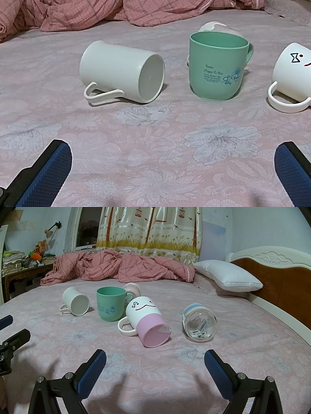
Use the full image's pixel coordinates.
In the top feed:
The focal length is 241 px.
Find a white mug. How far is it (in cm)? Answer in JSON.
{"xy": [122, 72], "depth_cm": 32.5}
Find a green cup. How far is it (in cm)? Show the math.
Pixel: (217, 65)
Edges: (189, 64), (244, 66)
Apparent size = √((244 − 189)² + (66 − 64)²) = 55 px
True size ≈ 8.1 cm
Distance = focal length × true size / apparent size = 241 × 8.1 / 55 = 35.5 cm
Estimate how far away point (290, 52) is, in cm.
30.6
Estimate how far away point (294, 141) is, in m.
0.228
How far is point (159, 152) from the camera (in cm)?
23.7
